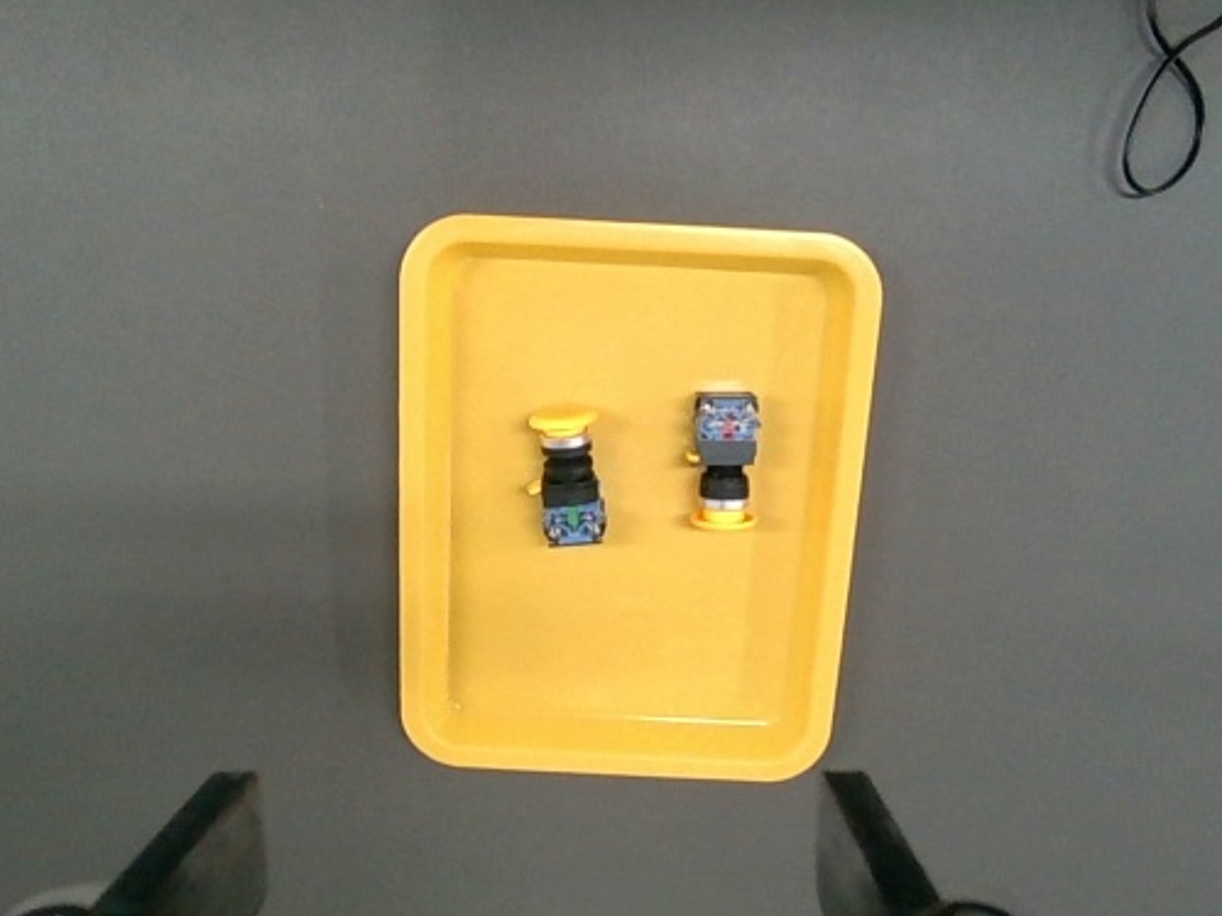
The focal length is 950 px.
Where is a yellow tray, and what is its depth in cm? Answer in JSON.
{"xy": [667, 650], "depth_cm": 59.6}
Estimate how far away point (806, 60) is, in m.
0.513
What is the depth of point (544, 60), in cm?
51.7
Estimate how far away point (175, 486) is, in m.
0.581
